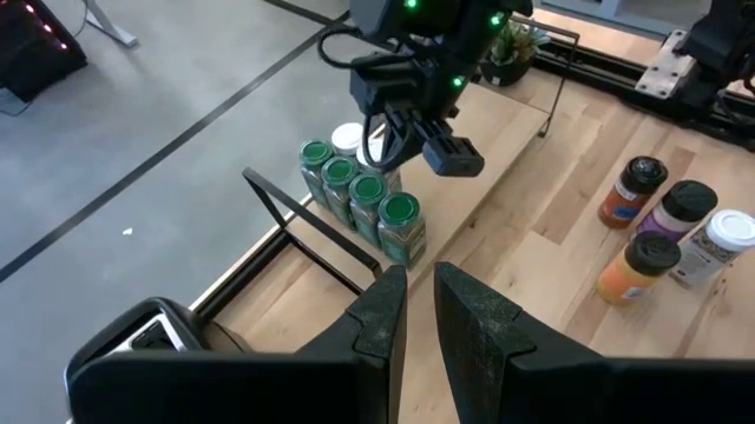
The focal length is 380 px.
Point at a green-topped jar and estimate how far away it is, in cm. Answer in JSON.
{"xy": [402, 234], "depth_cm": 41.0}
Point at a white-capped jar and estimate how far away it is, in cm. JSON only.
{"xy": [720, 242], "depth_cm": 39.6}
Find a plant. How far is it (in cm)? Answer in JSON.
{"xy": [520, 40], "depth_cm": 63.5}
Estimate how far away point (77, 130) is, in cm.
203.4
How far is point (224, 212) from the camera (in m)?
1.610
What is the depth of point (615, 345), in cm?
44.8
